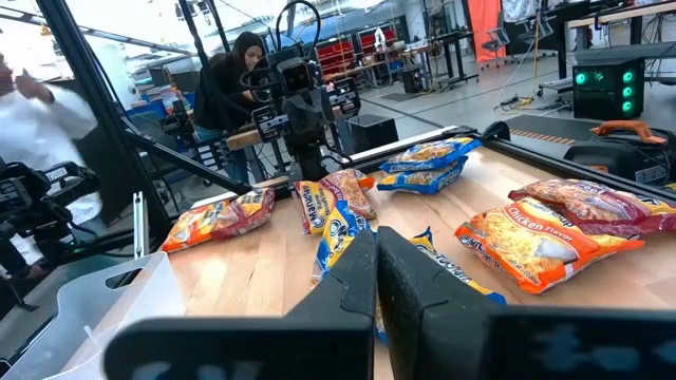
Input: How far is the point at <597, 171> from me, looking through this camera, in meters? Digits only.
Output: 0.46
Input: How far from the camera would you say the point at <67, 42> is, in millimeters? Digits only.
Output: 612
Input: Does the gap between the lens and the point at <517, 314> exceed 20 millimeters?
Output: Yes.
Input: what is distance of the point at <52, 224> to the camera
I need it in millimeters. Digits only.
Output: 737
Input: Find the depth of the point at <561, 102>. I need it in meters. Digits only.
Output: 3.48
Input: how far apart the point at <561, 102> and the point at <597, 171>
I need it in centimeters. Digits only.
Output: 369
